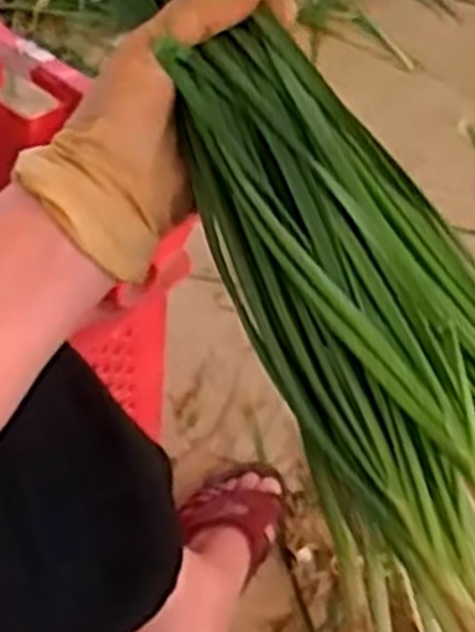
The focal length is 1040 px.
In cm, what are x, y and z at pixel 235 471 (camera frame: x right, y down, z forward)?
(-0.1, 13.0, 88.1)

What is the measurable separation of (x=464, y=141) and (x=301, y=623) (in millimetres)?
613

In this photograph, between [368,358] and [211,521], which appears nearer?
[368,358]

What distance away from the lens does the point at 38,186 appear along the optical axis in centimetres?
41.0

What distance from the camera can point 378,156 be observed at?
408 millimetres

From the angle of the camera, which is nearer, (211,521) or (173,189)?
(173,189)

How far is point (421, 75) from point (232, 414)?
1.805 feet

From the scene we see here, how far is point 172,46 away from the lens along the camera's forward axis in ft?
1.355

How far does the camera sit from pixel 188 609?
70.7cm

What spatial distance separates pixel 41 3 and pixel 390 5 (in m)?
0.452

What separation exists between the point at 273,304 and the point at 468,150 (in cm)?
83.4

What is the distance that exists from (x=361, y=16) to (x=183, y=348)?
573 mm

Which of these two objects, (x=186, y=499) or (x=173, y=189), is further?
(x=186, y=499)

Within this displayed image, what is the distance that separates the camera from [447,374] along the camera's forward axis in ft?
1.150

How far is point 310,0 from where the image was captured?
1.349 metres

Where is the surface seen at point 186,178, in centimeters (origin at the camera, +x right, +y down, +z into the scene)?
(-2.1, -5.7, 43.1)

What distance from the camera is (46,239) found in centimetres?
40.5

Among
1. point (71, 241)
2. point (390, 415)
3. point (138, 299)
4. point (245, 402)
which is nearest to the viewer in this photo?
point (390, 415)

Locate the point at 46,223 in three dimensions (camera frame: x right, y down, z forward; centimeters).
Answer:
(-7.3, -3.6, 40.7)

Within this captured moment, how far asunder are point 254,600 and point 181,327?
0.309 meters

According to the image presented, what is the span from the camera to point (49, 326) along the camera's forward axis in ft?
1.330

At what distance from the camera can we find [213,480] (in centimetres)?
86.9

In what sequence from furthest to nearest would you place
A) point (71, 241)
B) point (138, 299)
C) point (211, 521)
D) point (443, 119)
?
point (443, 119), point (211, 521), point (138, 299), point (71, 241)
